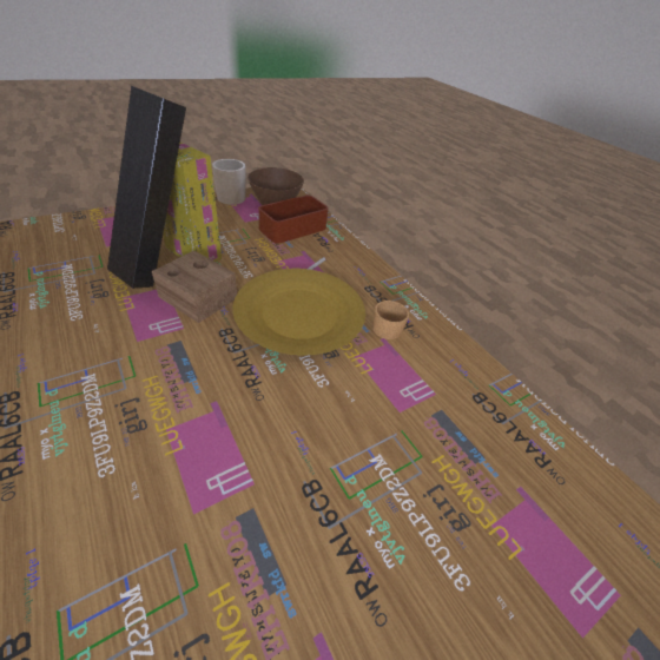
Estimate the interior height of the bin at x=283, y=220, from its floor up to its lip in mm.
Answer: About 38 mm.
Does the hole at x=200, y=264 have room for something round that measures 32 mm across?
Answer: No.
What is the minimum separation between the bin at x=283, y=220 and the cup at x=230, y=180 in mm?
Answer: About 99 mm.
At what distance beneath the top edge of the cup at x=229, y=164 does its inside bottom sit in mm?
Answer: About 65 mm.
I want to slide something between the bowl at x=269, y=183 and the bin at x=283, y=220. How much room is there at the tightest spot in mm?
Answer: About 15 mm.
